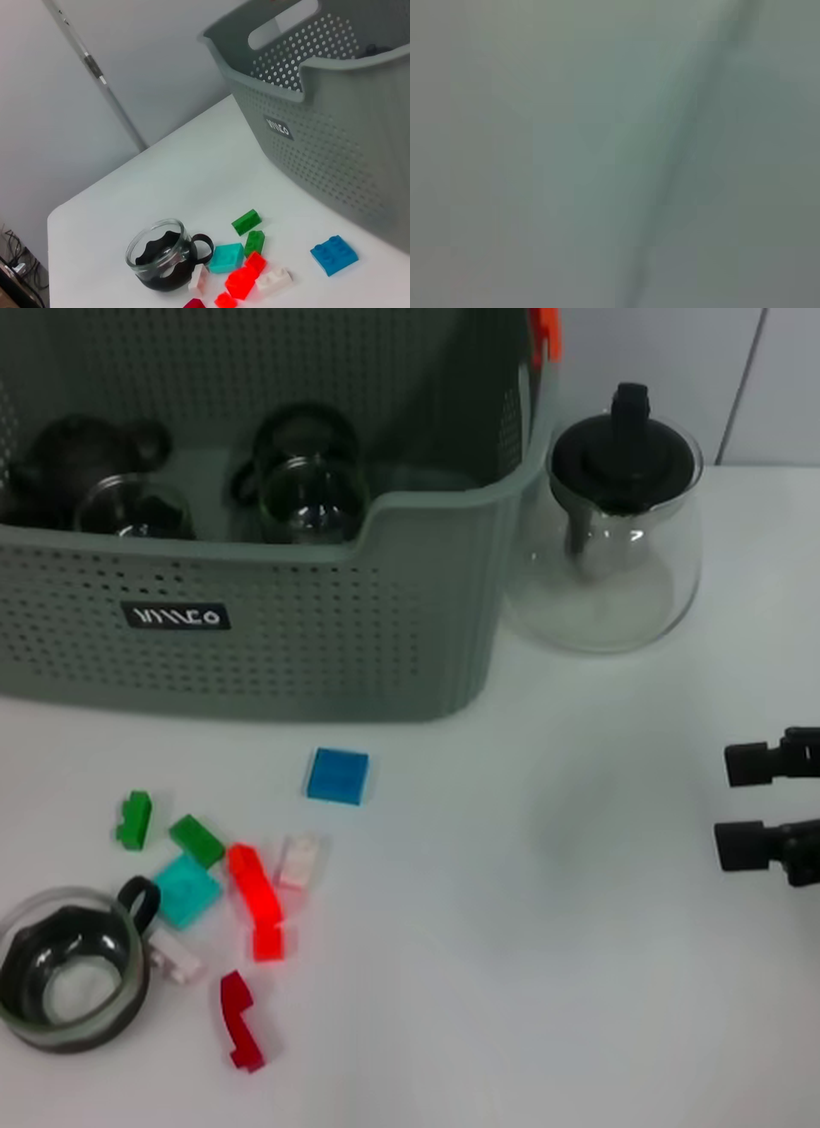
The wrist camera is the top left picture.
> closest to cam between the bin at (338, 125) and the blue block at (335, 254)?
bin
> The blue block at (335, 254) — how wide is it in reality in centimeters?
3.3
